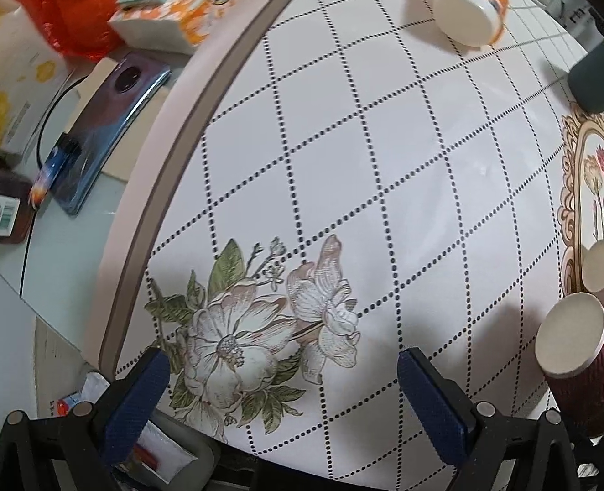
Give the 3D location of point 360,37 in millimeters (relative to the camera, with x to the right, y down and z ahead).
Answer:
(53, -179, 188)

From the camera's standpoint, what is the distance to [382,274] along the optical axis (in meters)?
0.18

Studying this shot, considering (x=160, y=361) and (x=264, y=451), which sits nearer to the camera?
(x=160, y=361)

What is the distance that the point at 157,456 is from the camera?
425 mm

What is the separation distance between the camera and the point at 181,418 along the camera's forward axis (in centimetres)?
17.5

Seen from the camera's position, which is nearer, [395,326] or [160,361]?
[160,361]

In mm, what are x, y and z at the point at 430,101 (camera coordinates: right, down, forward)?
(103, -115, 183)

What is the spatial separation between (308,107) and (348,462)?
271mm

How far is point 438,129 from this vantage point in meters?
0.18

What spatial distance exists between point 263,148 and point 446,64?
18.1 centimetres

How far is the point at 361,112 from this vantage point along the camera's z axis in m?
0.18

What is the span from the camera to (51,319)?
0.19m

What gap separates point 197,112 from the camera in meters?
0.19

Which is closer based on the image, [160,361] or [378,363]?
[160,361]

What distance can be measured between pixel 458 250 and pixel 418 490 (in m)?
0.22

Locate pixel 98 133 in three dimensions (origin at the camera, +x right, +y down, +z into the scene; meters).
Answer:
(-0.177, -0.104, 0.185)

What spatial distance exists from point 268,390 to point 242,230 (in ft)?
0.37

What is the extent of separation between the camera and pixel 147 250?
185mm

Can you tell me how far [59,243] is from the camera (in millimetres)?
191

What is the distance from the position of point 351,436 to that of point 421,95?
266 mm

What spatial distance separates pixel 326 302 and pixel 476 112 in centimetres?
19.8
